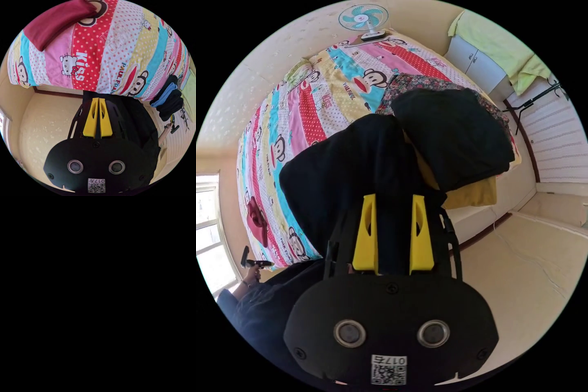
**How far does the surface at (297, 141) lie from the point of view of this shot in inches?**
about 15 inches

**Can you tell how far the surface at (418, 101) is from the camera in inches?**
about 7 inches

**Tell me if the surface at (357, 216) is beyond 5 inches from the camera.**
no

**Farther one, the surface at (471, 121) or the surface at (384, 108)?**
the surface at (384, 108)

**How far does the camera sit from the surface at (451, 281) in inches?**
about 2 inches

